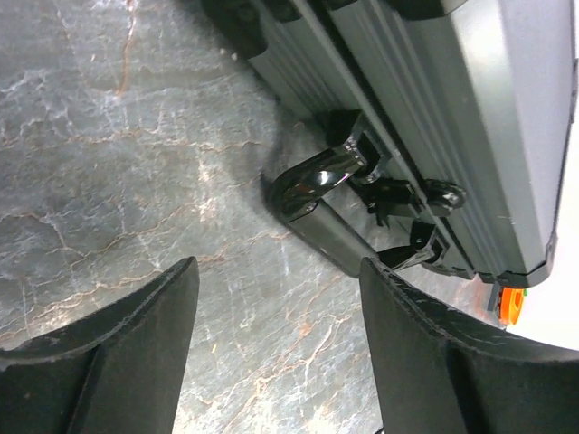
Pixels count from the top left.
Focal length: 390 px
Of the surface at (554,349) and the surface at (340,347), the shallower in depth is the surface at (554,349).
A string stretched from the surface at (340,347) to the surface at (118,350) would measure 249 millimeters.
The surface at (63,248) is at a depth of 141 millimeters.
